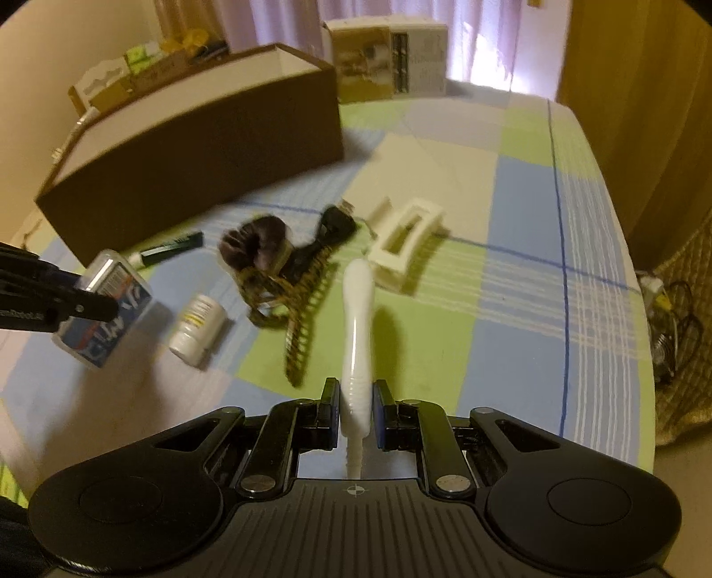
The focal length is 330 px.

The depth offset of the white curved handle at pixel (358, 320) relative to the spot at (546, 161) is -20 centimeters.
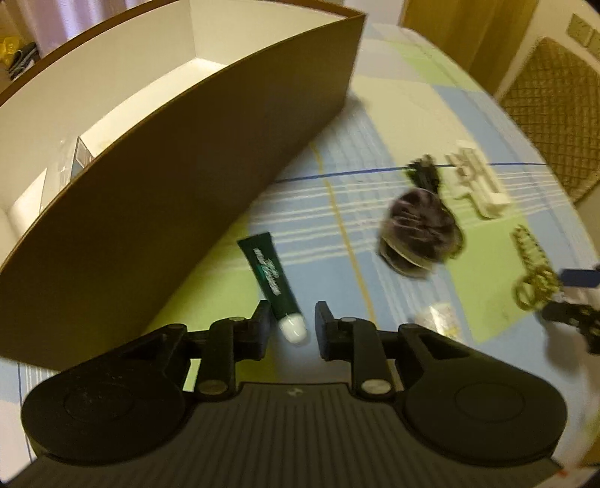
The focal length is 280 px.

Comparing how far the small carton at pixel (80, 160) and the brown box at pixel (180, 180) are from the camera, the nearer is the brown box.
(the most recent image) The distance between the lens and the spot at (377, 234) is 21 centimeters.
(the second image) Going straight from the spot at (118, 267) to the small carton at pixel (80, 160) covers 13 centimeters.
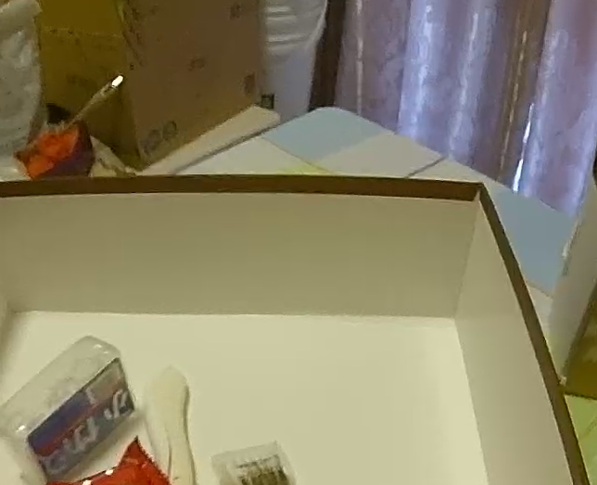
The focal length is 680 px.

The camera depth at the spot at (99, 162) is 119 centimeters.
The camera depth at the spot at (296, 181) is 43 centimeters.
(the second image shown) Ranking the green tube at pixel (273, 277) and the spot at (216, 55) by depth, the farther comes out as the spot at (216, 55).
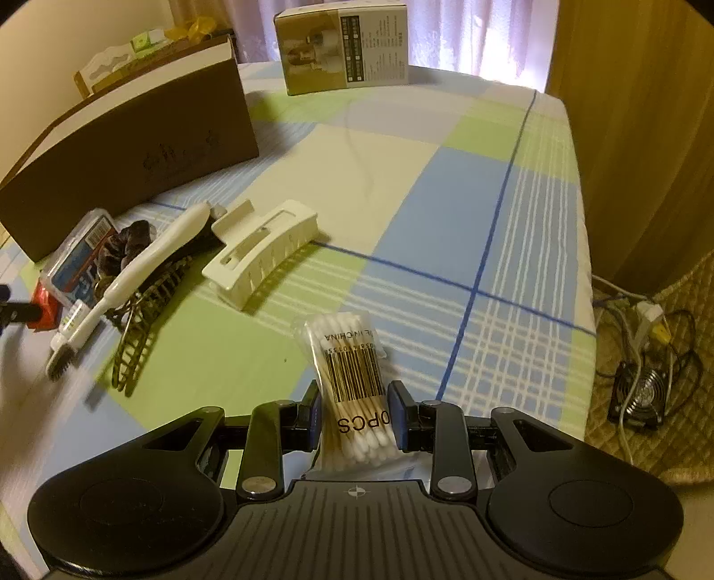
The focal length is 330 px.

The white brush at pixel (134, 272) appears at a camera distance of 19 centimeters.
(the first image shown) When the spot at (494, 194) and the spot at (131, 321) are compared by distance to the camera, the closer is the spot at (131, 321).
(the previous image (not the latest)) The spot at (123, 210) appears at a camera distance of 44 centimeters.
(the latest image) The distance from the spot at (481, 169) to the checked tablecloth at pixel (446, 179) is 4 centimeters.
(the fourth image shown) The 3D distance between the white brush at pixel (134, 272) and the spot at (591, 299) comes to 33 centimeters.
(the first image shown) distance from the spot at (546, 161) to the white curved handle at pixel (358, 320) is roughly 38 centimeters
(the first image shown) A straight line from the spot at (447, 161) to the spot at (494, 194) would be 7 centimeters long.
